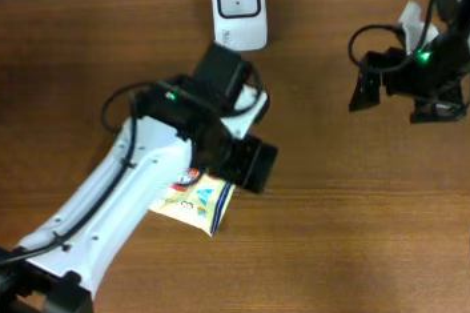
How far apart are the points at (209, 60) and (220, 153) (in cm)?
11.0
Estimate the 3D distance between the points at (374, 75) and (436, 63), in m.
0.077
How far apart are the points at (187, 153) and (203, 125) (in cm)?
3.4
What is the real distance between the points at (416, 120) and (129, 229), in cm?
47.5
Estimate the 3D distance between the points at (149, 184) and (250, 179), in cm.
24.5
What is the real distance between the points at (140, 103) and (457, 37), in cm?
35.1
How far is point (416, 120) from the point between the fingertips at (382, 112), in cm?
4.8
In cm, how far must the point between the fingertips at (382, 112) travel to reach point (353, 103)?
5.4
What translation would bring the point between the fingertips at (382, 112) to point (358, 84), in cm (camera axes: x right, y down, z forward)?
-4.2, -3.2, -4.6
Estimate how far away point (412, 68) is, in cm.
73.1
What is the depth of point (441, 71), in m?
0.696
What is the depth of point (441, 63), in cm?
68.9
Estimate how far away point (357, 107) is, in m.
0.789
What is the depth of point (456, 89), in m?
0.760
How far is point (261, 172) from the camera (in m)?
0.753
